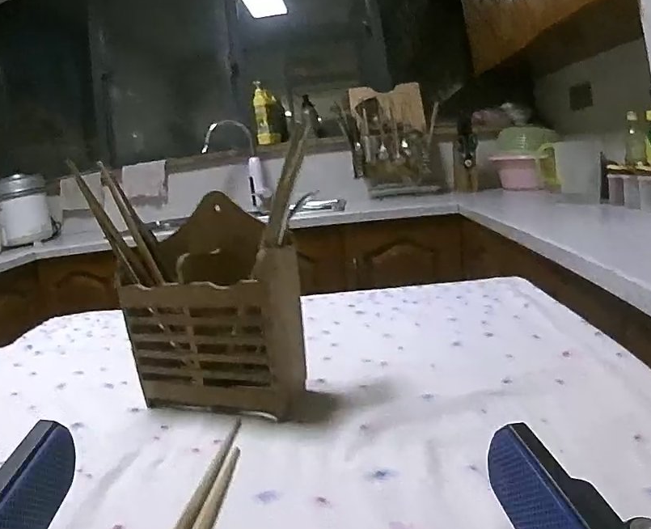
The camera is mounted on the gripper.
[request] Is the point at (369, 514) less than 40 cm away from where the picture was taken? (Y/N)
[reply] Y
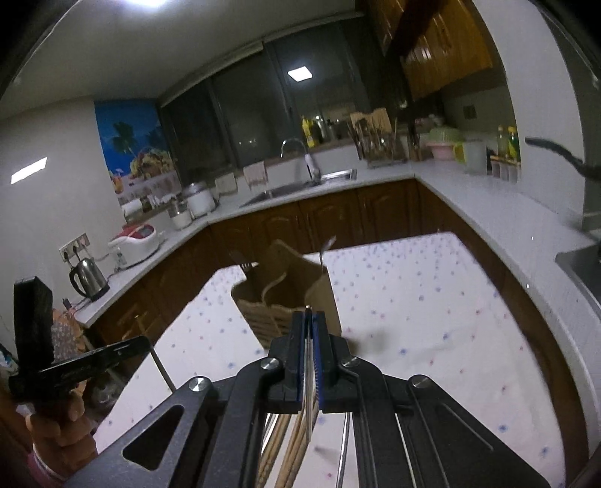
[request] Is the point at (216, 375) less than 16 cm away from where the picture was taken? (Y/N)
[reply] N
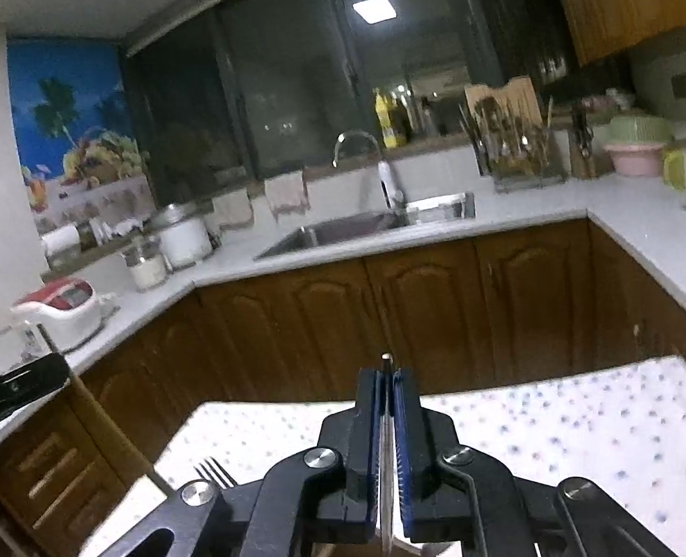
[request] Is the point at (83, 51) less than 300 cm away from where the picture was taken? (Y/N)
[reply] Y
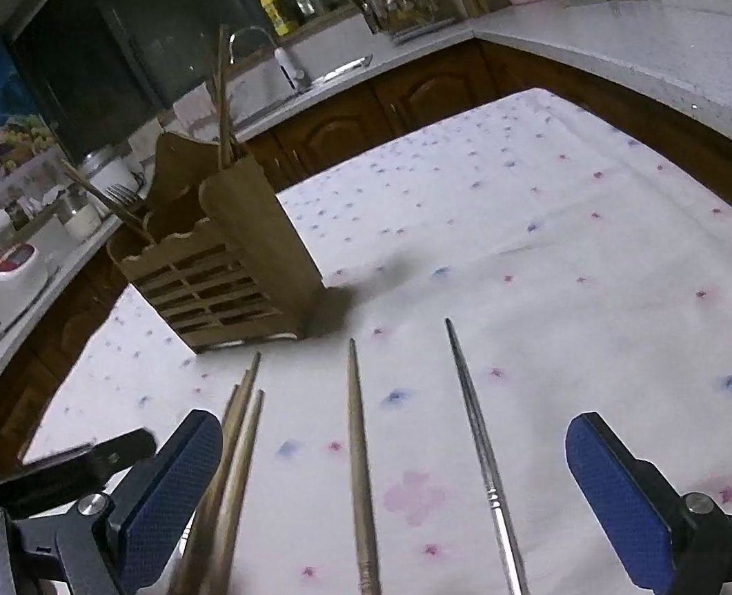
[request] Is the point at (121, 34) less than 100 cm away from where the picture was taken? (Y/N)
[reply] N
